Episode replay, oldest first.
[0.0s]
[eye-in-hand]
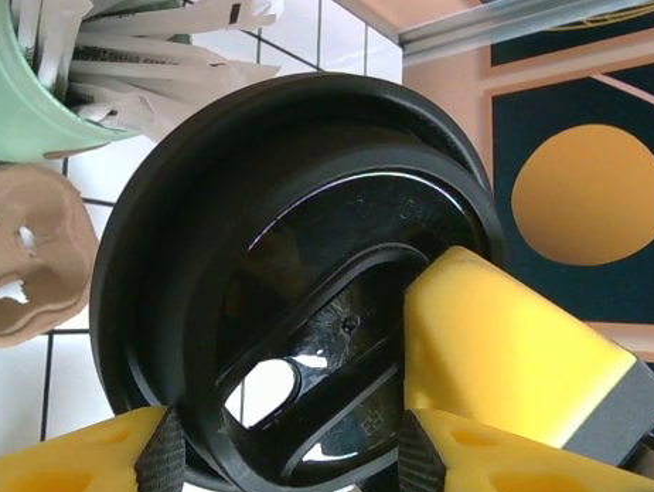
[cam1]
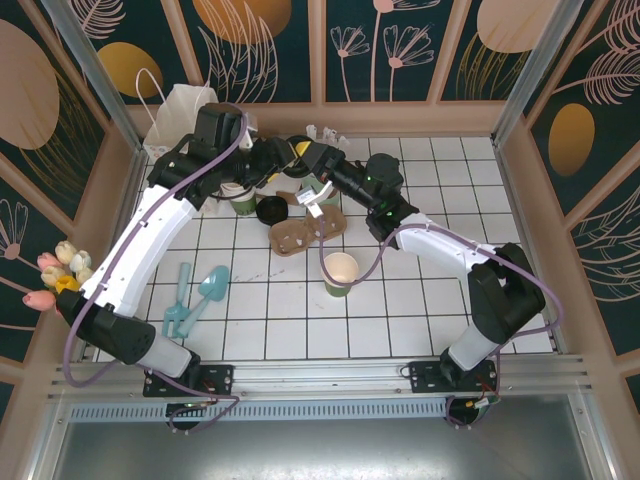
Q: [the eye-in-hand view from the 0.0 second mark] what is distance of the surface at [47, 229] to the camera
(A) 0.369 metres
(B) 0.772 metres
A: A
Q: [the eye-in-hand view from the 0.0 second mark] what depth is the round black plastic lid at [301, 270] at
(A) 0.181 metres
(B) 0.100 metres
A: B
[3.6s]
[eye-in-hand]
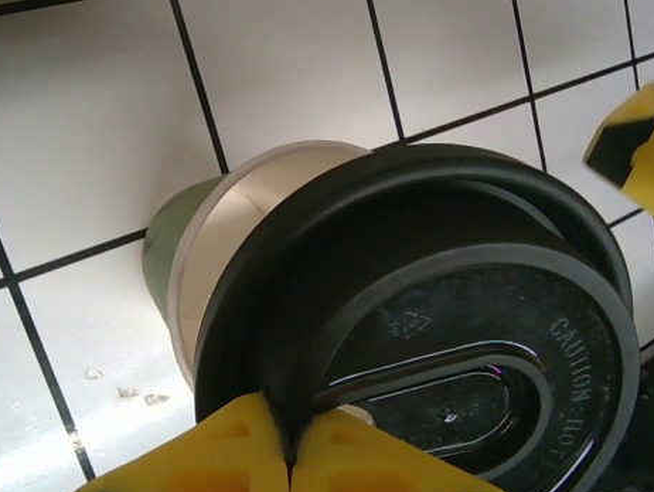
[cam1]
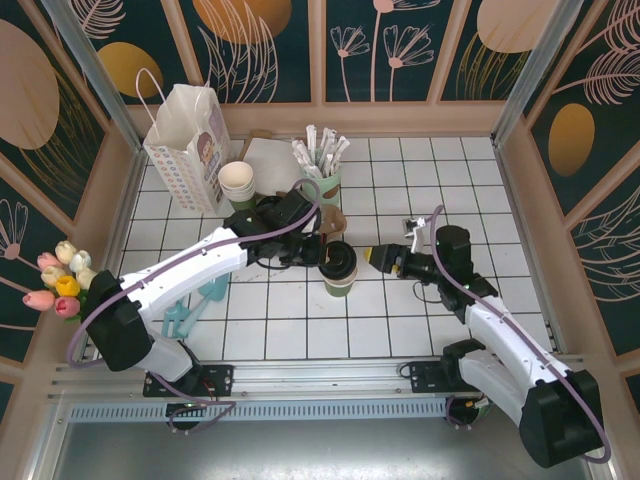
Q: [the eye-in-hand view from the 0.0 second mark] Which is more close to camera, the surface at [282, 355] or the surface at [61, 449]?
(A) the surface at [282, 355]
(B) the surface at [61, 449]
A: B
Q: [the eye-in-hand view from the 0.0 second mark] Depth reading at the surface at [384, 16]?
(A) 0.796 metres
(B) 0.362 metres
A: A
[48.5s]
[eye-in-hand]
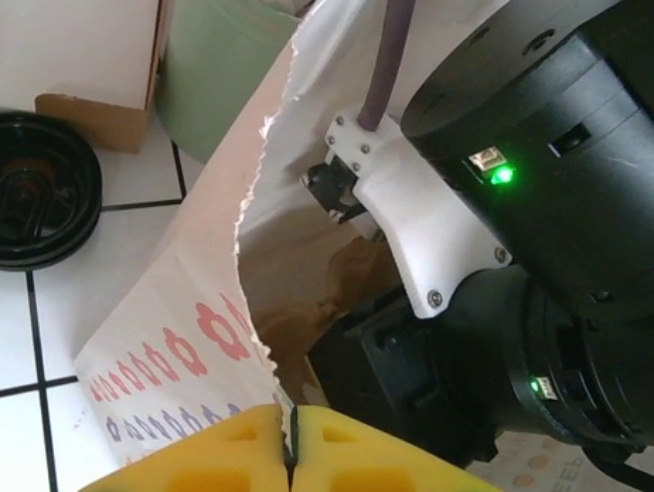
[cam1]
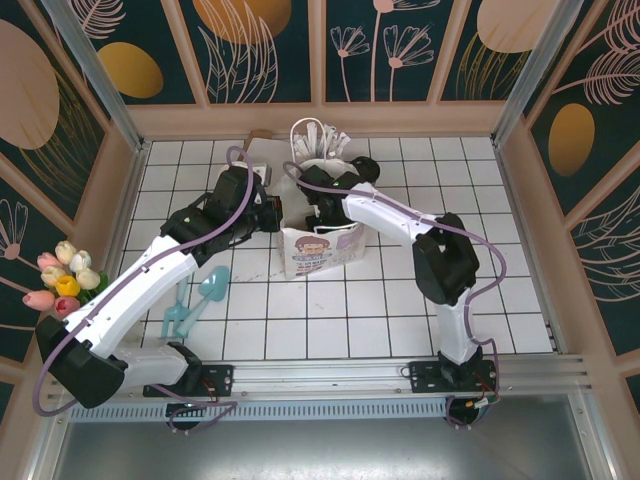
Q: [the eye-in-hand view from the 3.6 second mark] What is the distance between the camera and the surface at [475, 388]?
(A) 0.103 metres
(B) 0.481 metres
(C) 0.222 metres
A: A
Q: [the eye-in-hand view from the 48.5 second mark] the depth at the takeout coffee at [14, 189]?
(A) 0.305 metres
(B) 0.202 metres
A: A
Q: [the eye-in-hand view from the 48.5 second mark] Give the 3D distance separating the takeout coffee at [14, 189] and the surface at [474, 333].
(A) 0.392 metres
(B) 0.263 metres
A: B
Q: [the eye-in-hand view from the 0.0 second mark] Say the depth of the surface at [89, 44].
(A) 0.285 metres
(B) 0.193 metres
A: A
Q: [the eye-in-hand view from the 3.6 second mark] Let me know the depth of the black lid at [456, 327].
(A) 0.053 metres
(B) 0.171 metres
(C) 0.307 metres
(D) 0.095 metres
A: D
